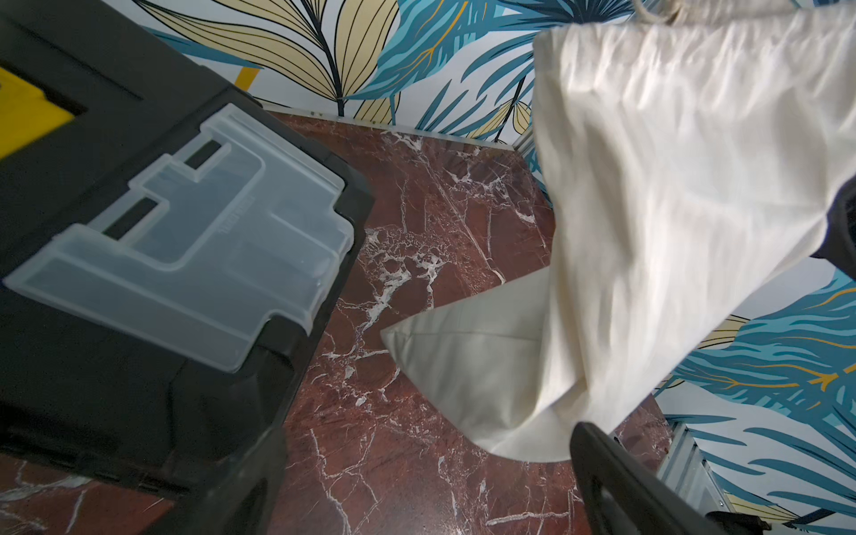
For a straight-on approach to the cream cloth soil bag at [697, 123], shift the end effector 10 cm right and 8 cm up.
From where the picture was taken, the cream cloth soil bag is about 11 cm away.
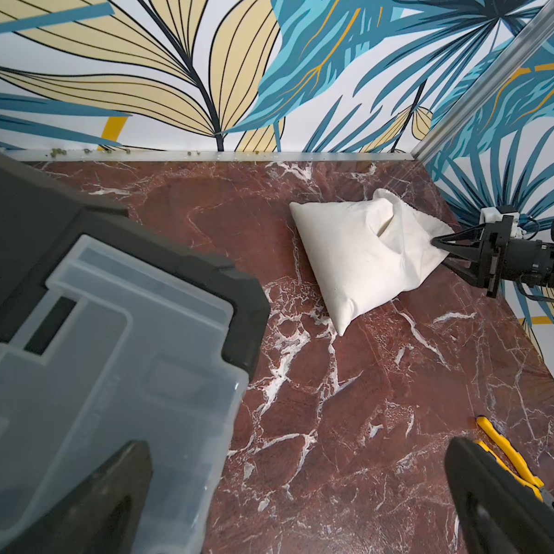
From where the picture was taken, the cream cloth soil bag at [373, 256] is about 39 cm away.
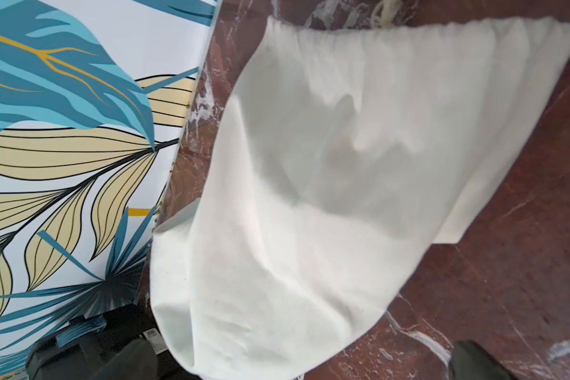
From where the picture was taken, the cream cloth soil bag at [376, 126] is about 12 cm away.
